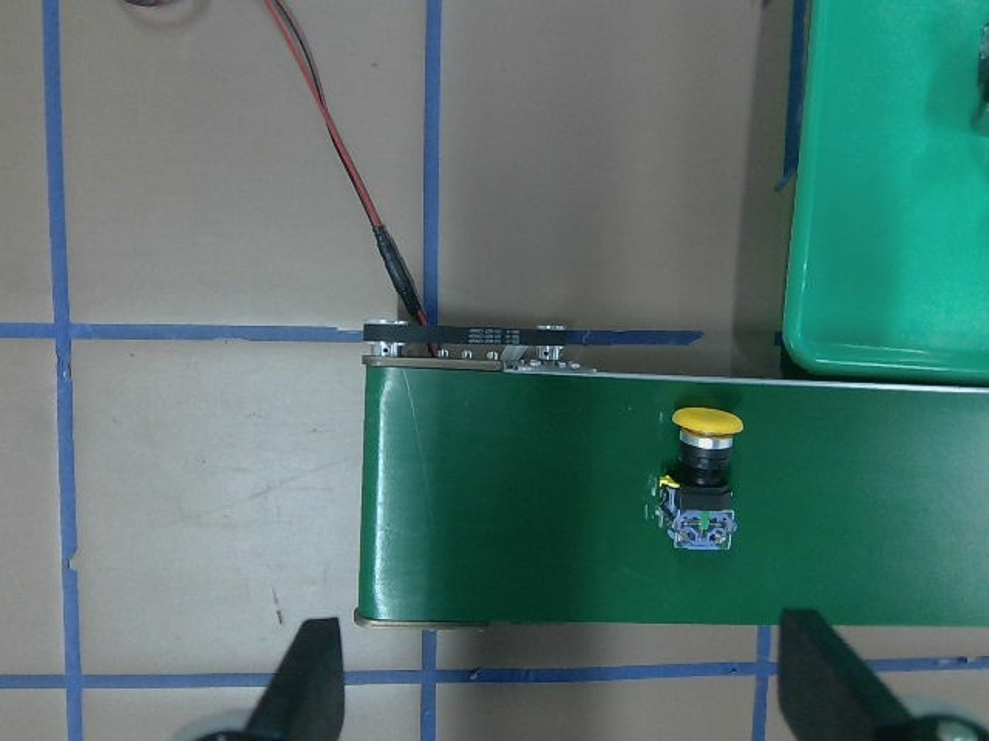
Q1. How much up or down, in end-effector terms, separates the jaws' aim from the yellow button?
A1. Up: 0.1 centimeters.

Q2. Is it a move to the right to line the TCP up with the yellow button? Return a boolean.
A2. True

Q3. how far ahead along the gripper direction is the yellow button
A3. 25.7 centimeters.

